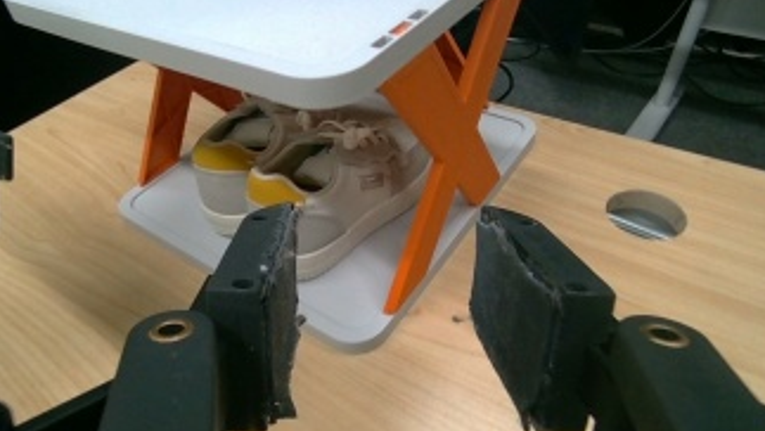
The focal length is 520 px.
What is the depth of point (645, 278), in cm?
31.1
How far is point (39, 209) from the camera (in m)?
0.419
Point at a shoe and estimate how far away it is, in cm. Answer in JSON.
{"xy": [351, 171], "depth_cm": 30.9}
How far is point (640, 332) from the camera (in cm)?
6.9
